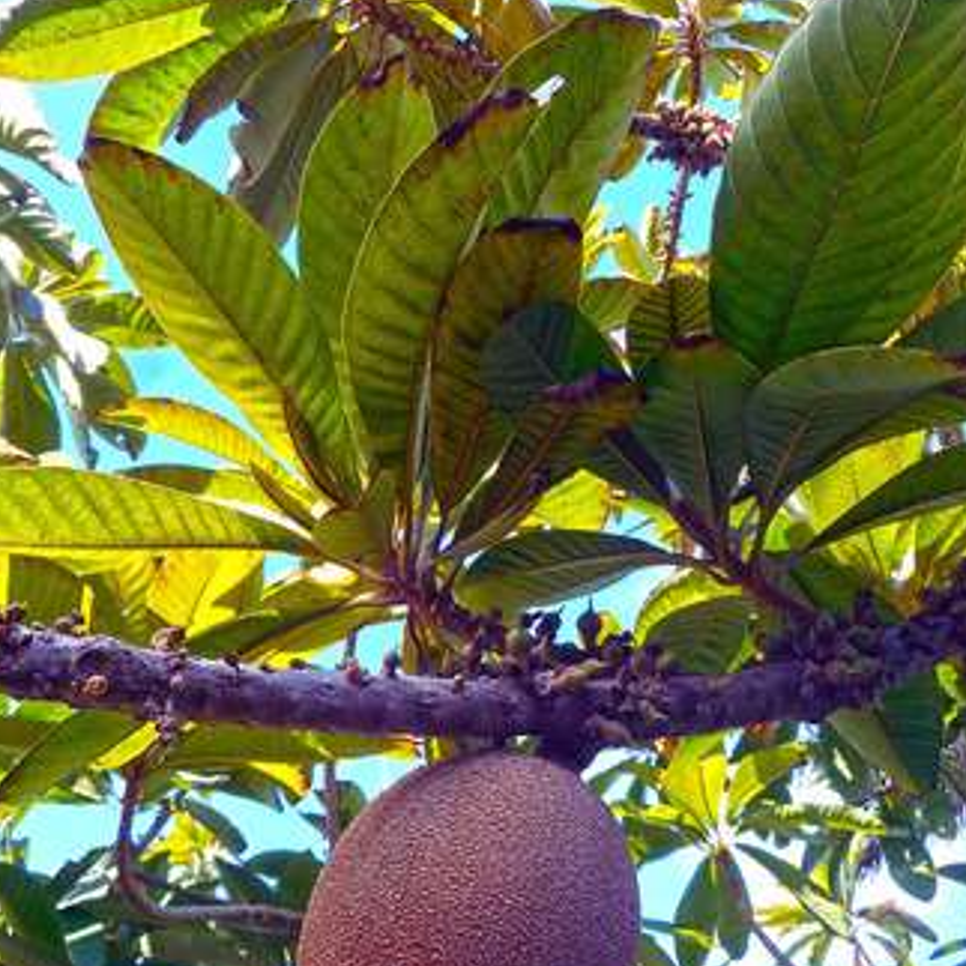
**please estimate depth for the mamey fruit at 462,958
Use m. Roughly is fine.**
About 0.61 meters.

